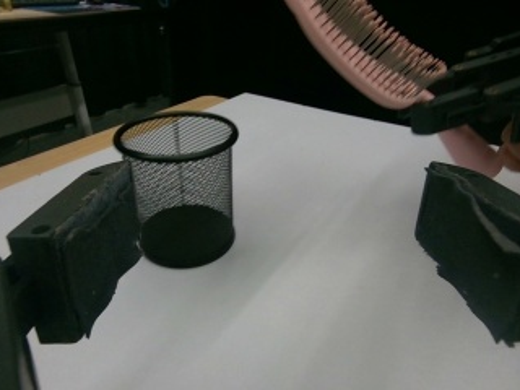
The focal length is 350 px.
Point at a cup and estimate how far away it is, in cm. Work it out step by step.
Position in the image: (174, 145)
Opposite edges: (169, 112), (207, 262)
Apparent size = √((207 - 169)² + (262 - 112)²) = 155 px
Physical size ≈ 12.7 cm
Distance = focal length × physical size / apparent size = 350 × 12.7 / 155 = 28.7 cm
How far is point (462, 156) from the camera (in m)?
0.25
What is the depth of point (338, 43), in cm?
21.0
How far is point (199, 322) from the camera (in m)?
0.24
